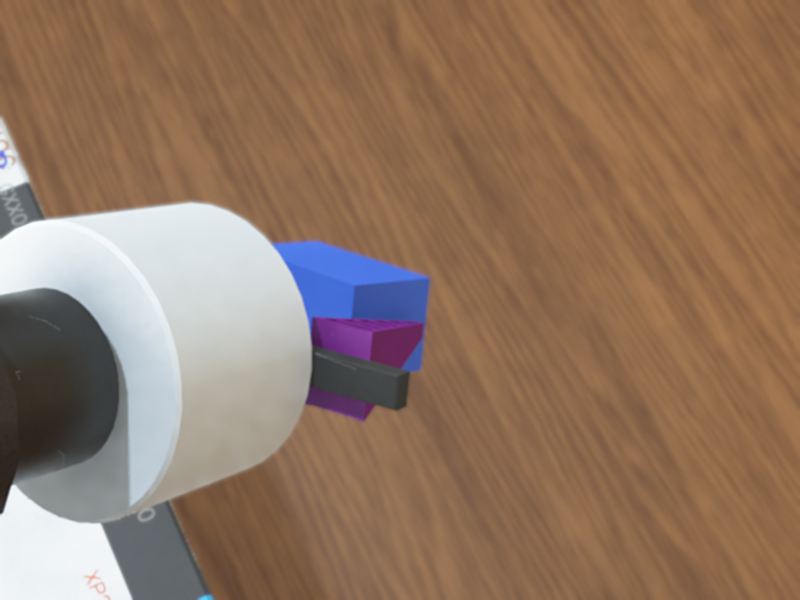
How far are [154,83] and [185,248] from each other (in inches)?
44.67

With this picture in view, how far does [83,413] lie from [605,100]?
3.868 feet

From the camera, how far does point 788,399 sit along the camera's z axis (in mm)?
1296

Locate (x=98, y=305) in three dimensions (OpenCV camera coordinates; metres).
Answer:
(-0.073, 0.001, 0.329)

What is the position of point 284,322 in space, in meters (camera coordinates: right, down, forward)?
(-0.030, 0.006, 0.353)

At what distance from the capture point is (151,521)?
1.868 ft

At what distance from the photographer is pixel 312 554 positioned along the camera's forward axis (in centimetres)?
122.7

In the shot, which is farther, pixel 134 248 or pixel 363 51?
pixel 363 51

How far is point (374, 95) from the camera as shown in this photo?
4.698ft

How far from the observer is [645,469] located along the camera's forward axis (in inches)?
49.79

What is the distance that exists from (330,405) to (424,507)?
2.926ft

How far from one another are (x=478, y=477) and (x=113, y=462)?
945 millimetres

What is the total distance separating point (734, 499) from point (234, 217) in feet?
3.20

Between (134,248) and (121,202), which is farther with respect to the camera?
(121,202)

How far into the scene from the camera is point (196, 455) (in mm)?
333

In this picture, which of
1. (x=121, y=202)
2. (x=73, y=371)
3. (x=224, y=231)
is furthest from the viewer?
(x=121, y=202)

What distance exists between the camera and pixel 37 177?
4.543 ft

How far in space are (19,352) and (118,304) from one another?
0.099 feet

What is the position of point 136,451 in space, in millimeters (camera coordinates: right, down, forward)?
(-64, 37, 329)

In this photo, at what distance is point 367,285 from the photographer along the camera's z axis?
1.328ft

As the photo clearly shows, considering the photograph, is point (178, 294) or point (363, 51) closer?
point (178, 294)

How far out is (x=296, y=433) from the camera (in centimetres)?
127.4

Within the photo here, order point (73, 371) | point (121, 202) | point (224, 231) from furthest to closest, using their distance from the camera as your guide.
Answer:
point (121, 202), point (224, 231), point (73, 371)
